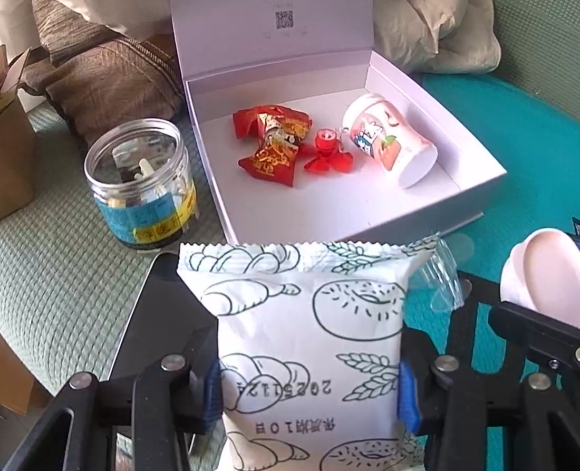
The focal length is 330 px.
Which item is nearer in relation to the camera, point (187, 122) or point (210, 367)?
point (210, 367)

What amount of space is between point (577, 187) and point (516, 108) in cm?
16.4

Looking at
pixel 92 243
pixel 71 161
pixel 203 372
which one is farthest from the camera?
pixel 71 161

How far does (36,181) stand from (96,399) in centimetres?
33.5

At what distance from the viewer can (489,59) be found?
380 mm

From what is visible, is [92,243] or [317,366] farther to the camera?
[92,243]

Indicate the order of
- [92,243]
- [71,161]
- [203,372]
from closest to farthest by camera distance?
[203,372]
[92,243]
[71,161]

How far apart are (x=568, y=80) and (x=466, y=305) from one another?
529 millimetres

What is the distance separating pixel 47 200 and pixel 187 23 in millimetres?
228

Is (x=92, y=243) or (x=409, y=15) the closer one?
(x=92, y=243)

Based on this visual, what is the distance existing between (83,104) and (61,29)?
10.4 centimetres

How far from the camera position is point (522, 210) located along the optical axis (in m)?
0.277

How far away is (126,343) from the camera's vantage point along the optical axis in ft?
0.654

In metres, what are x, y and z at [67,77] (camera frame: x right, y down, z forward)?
(-0.259, -0.172, 0.273)

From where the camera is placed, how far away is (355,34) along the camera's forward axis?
1.022 ft

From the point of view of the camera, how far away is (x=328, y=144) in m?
0.277

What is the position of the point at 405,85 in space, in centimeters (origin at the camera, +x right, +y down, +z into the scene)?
(12.2, -15.9, 30.5)

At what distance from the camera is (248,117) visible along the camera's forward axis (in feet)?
0.990

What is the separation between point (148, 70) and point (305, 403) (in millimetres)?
336

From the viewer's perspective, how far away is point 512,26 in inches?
15.08

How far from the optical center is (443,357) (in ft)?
0.254

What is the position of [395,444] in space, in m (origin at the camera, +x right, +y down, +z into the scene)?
(0.030, 0.063, 0.078)

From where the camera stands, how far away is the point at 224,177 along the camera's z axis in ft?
0.937
